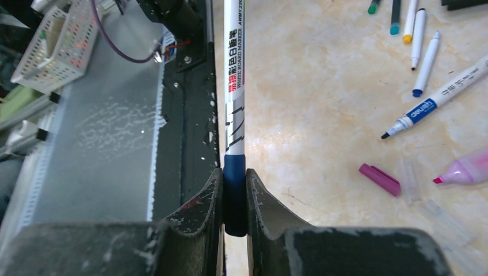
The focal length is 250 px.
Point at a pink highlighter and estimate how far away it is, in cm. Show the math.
Pixel: (468, 168)
Edge pixels: (458, 158), (467, 183)
Size in pixels = √((467 - 458)² + (183 - 158)²) = 27 px
Physical size ≈ 2.3 cm
Distance from the camera = focal length · physical size / size in pixels = 250 · 2.3 / 27 = 21.3 cm
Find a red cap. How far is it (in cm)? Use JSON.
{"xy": [387, 182], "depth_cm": 24.2}
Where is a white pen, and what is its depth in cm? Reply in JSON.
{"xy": [422, 77], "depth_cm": 26.4}
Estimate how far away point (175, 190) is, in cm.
37.2
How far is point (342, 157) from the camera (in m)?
0.28
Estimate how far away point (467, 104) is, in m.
0.24
